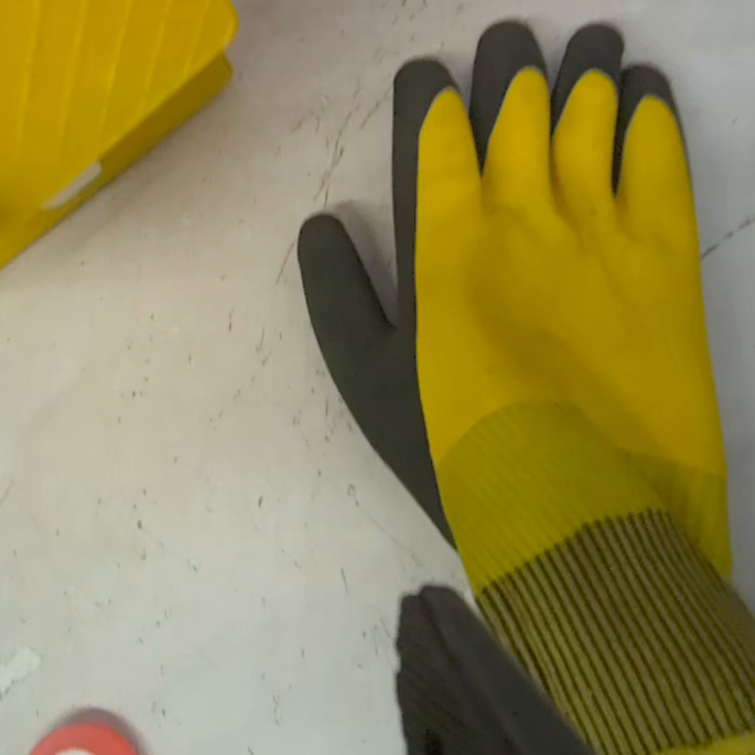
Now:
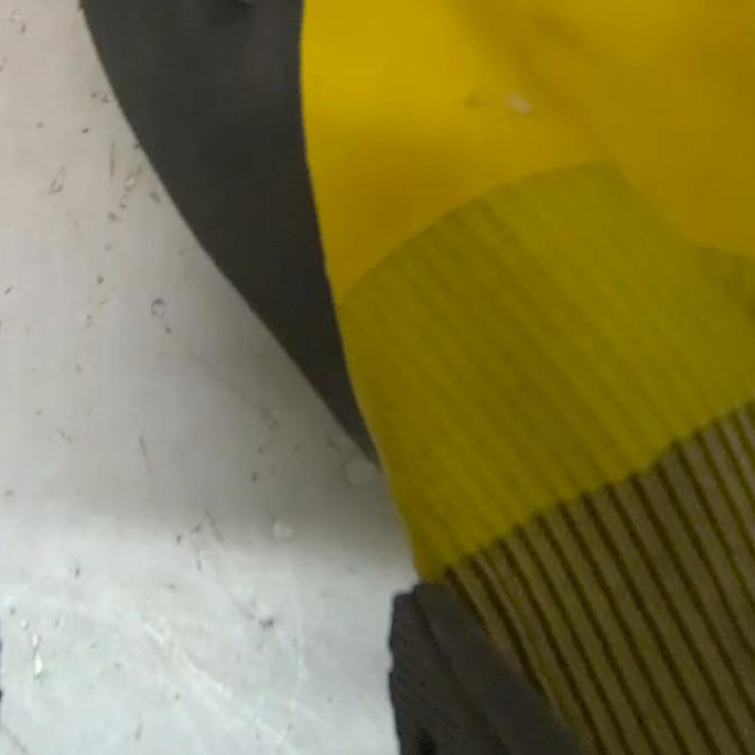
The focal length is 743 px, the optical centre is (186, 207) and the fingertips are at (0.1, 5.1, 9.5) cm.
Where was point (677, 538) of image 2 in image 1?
[588, 570]
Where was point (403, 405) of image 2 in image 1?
[463, 513]
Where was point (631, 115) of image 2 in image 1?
[582, 382]
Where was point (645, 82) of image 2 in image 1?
[602, 368]
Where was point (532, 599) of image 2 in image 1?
[523, 601]
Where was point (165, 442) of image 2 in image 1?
[356, 572]
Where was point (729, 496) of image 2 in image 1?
[614, 553]
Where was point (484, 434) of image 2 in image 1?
[499, 523]
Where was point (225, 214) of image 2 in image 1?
[383, 429]
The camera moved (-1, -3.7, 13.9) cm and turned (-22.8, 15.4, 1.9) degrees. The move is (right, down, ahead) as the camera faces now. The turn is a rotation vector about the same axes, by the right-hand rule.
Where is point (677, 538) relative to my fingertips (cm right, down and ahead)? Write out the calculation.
Match in image 1: (588, 570)
Lens distortion: small
Corrected for the turn = (588, 570) rotated by (22.8, -15.4, -1.9) degrees = (337, 223)
Parallax in x = 337 - 677 = -340 px
Pixels from centre = 337 - 186 = 151 px
Depth = (focal length · move right - pixels from centre · move ahead) / parallax = (743 · (-1) - 151 · 13.9) / (-340) = (-743 - 2098.9) / (-340) = -2841.9 / (-340) = 8.4 cm
Right of the camera ≈ 5.5 cm
Down from the camera ≈ 3.5 cm
From the fingertips = (right, down, depth) - fingertips = (5.5, 3.5, 8.4) - (0.1, 5.1, 9.5) = (5.4, -1.6, -1.1) cm
Between the fingers? no
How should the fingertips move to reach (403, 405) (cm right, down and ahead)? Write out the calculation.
Match in image 1: (463, 513)
Lens distortion: small, but non-square pixels can throw off triangulation
Estimated depth ≈ 9.8 cm
Right of the camera ≈ 2.9 cm
Down from the camera ≈ 2.4 cm
From the fingertips = (right, down, depth) - fingertips = (2.9, 2.4, 9.8) - (0.1, 5.1, 9.5) = (2.8, -2.7, 0.3) cm
Between the fingers? no
